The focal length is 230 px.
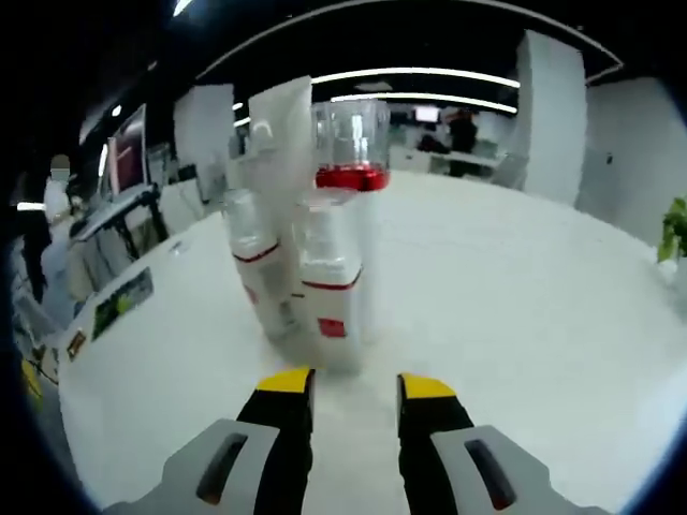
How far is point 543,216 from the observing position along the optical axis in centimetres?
45.1

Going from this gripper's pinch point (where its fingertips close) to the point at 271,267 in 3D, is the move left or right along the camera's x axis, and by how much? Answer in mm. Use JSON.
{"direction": "left", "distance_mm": 68}

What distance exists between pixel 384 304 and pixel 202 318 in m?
0.19

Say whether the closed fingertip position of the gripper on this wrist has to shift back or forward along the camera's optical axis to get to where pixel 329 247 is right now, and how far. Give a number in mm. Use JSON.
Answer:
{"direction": "back", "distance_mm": 27}

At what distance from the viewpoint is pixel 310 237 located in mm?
100

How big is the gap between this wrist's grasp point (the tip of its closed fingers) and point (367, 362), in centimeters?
3.5

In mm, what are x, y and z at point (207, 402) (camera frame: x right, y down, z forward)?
(-113, 102, 121)

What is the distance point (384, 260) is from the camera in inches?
10.97

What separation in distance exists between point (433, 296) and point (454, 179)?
703 mm

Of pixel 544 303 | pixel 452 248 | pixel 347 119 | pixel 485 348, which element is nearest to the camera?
pixel 347 119

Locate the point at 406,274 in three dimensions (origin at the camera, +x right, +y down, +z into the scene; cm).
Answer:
(5.5, 0.7, 25.3)

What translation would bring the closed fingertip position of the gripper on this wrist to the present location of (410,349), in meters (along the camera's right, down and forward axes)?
(0.030, 0.008, 0.039)

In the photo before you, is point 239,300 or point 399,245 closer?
point 239,300

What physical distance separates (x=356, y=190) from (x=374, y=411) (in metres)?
0.13

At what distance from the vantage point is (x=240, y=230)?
0.13 m

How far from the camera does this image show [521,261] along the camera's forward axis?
26.7 centimetres

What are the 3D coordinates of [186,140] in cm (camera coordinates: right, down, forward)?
(-290.0, -216.6, 256.2)

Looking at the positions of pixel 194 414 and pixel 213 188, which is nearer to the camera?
pixel 194 414

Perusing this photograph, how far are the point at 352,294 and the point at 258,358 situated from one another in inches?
4.41

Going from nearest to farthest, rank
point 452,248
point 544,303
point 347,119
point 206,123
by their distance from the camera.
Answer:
point 347,119, point 544,303, point 452,248, point 206,123

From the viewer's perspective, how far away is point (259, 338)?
0.18 metres

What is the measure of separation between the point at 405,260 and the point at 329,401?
0.635ft

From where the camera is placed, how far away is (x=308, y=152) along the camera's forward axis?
0.12 metres

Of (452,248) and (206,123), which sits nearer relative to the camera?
(452,248)

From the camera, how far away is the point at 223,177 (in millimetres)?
3201

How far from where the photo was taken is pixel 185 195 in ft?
4.70

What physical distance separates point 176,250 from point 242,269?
0.35 meters
